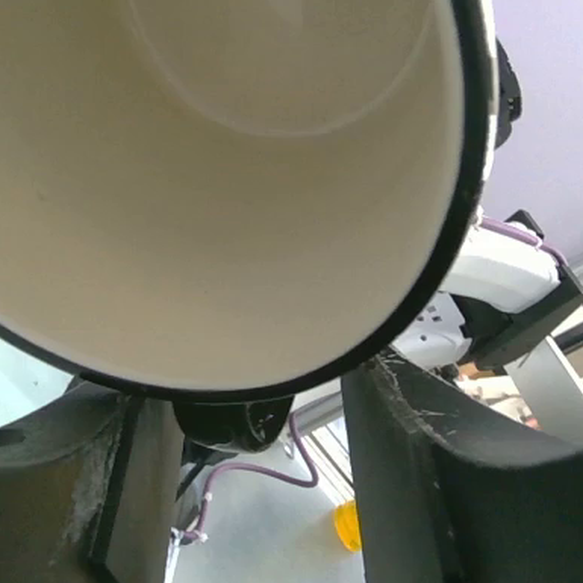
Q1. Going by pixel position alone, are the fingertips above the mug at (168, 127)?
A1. No.

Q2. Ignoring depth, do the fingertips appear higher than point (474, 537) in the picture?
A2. Yes.

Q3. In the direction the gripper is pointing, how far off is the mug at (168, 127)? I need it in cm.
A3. Roughly 2.7 centimetres.

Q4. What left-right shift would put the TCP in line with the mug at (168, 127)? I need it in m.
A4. Close to 0.021 metres left.

